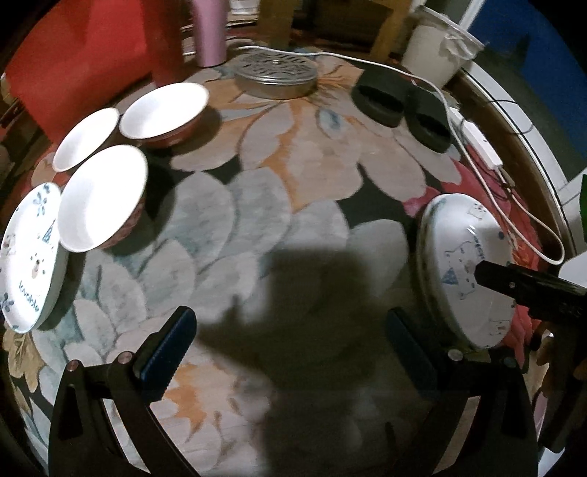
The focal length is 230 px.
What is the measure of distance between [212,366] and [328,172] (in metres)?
0.228

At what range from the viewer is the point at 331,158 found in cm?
25.4

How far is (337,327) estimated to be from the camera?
0.185 m

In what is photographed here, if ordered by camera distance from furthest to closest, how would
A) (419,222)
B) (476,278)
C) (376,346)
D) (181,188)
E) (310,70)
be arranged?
(310,70) > (419,222) > (181,188) > (376,346) > (476,278)

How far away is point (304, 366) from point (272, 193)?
164 mm

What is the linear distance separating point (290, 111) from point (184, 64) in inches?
8.77

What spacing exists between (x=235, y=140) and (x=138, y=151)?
118mm

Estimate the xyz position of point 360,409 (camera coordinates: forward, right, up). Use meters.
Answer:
(0.158, 0.061, -0.150)

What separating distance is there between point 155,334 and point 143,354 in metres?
0.014

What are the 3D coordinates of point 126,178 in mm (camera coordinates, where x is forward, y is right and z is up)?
(174, -166, 65)

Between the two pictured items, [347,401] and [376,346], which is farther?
[376,346]

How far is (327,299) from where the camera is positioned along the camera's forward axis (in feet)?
0.634

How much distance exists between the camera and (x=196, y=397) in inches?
5.67

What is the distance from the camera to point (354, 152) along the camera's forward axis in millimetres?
265

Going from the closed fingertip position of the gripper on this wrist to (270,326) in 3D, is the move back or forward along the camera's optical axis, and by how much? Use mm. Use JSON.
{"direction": "forward", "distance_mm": 47}

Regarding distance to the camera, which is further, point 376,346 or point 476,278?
point 376,346

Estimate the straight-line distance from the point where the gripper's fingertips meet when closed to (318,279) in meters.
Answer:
0.072

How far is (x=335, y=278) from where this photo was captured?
20.1cm

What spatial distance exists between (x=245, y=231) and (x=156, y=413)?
193 millimetres

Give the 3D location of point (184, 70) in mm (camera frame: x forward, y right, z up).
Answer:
(272, -189, 302)

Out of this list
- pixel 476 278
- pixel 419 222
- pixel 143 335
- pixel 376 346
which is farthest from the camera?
pixel 419 222

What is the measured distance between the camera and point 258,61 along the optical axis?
0.895 ft

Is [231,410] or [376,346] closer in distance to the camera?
[231,410]

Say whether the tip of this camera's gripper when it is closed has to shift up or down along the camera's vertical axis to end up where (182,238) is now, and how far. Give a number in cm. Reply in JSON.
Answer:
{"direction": "up", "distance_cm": 4.0}

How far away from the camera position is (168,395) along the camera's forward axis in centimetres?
13.9

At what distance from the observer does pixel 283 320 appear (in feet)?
0.594

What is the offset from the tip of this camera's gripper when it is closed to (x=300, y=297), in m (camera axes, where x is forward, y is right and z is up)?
(0.060, 0.007, -0.011)
